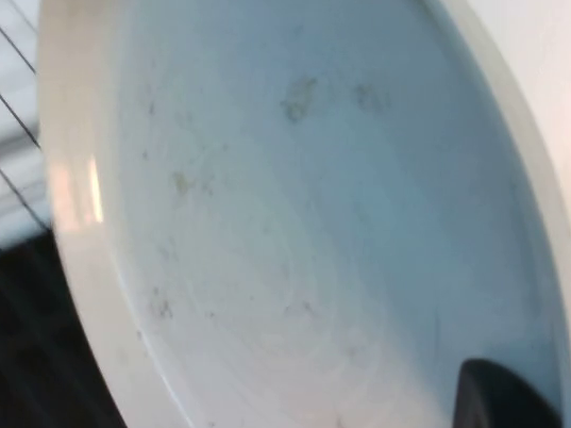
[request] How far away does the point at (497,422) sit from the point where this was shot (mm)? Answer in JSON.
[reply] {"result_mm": 91}
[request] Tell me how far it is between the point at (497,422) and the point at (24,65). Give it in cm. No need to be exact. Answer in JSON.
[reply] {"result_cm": 61}
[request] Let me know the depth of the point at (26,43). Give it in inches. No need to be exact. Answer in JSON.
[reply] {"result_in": 25}
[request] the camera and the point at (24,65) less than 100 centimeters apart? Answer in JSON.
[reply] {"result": true}
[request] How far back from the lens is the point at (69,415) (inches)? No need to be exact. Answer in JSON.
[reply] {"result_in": 17}
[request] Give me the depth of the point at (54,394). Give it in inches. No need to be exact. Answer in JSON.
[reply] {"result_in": 18}
